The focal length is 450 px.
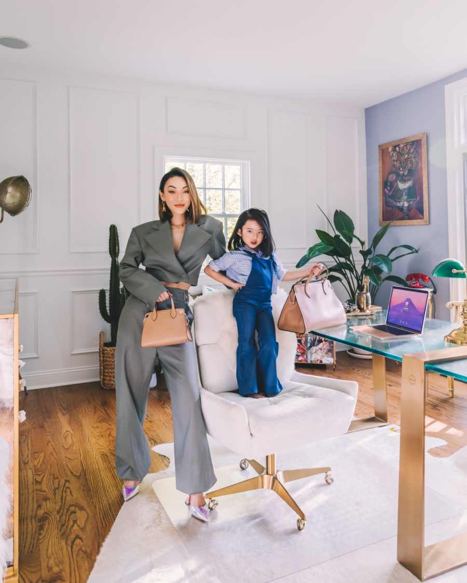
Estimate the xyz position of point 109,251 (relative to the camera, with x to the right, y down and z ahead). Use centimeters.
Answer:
(-108, -35, 390)

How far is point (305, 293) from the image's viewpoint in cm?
218

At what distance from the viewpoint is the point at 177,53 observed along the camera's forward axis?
140 inches

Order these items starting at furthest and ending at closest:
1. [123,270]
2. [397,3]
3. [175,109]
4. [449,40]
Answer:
[175,109] > [449,40] > [397,3] > [123,270]

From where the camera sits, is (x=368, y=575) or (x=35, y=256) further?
(x=35, y=256)

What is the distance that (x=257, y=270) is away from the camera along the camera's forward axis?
2.23m

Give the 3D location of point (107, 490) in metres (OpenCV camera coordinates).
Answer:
(-0.63, 0.99, 2.22)

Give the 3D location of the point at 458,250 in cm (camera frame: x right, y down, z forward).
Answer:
(210, -38, 416)

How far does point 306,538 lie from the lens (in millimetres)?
1787

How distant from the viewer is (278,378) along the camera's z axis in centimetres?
226

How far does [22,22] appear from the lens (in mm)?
3008

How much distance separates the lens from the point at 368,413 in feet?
10.3

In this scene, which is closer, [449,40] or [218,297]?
[218,297]

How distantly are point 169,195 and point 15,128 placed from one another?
2.46m

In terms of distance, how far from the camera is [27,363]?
389 cm

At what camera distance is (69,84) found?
3.91m

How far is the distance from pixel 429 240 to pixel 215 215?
7.19ft

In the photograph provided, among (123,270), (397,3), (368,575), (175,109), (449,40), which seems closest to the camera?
(368,575)

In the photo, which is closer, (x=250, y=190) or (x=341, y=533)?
(x=341, y=533)

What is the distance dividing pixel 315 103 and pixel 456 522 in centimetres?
431

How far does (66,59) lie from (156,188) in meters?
1.27

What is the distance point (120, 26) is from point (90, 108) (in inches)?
41.4

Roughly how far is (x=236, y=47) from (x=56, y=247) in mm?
2237
